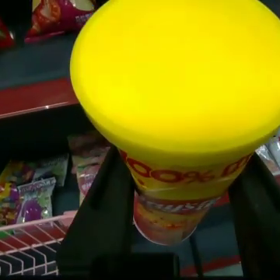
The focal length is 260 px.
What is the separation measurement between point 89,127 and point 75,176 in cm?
16.7

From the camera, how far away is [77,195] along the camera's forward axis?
745 mm

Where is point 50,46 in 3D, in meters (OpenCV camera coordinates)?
(-0.167, -0.174, 0.488)

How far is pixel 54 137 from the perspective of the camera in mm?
867

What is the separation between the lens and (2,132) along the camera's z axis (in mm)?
826

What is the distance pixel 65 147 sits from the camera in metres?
0.897

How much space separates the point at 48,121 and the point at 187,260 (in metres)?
0.714

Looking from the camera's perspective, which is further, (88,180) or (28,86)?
(88,180)

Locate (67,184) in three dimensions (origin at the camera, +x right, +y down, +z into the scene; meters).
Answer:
(-0.218, 0.135, 0.779)

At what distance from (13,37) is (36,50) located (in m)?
0.100

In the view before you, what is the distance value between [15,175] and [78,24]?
0.552m

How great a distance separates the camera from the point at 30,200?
0.728 metres

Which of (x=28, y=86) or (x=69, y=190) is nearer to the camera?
(x=28, y=86)

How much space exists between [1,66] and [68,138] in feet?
1.426

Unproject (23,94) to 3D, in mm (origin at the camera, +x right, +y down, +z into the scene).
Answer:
(-175, -68, 395)

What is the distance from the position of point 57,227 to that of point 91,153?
37.9cm

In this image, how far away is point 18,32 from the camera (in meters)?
0.558

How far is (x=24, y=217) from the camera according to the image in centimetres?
70.1

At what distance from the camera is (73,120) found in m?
0.828

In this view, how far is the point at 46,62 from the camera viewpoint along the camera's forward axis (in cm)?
43.0
